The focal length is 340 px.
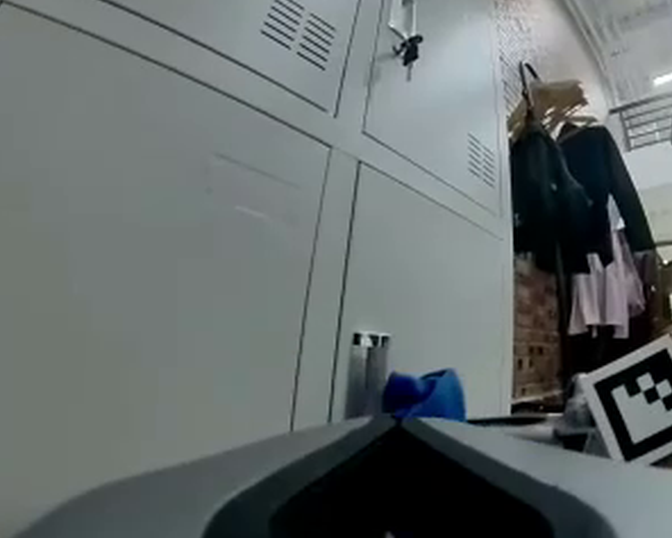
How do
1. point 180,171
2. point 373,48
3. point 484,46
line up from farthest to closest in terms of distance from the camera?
point 484,46
point 373,48
point 180,171

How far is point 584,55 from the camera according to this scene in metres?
3.221

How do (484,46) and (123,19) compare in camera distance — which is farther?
(484,46)

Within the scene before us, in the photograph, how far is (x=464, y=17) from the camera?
47.7 cm

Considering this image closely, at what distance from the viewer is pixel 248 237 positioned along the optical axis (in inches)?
9.01

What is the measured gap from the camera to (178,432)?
0.188m

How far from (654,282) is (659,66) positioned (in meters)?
4.032

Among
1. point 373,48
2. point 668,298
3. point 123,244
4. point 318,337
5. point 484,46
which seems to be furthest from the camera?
point 668,298

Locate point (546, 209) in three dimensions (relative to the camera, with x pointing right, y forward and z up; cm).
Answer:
(65.1, 93.2, 18.5)

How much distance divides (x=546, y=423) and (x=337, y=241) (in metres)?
0.204

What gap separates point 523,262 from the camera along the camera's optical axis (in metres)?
1.542

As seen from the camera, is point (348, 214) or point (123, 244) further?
point (348, 214)

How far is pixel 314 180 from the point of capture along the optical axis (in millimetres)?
265

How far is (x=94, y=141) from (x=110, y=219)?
4.7 centimetres

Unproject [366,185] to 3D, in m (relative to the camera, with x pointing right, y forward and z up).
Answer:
(0.026, 0.297, 0.075)

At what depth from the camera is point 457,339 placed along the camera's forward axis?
1.138 ft

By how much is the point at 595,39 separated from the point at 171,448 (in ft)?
17.928

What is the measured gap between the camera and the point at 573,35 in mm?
3082

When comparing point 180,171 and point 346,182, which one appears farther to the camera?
point 346,182

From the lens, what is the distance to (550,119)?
4.148ft

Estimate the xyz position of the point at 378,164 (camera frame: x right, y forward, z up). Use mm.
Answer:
(38, 308, 98)

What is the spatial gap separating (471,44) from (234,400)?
1.961ft

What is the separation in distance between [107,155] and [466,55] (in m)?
0.510
